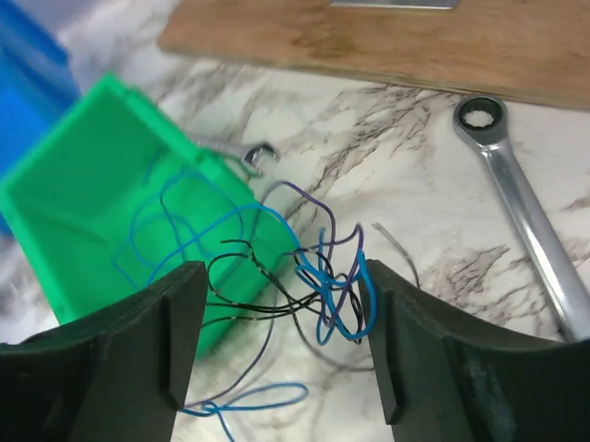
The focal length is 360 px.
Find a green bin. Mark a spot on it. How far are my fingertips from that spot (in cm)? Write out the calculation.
Where the fingertips would meet: pixel (282, 270), depth ≈ 14.9 cm
Green bin: pixel (101, 213), depth ≈ 31.2 cm
Forward = object depth − fingertip depth = 31.2 − 14.9 = 16.3 cm
Right of the fingertips ≈ -16.4 cm
Down from the fingertips ≈ -2.8 cm
Distance = √(forward² + right² + down²) = √(16.3² + (-16.4)² + (-2.8)²) = 23.3 cm
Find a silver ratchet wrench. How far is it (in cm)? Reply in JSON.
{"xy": [520, 207], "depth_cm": 20.9}
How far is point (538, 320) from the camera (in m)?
0.19
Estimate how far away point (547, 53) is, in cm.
23.0
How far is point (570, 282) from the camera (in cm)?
18.7
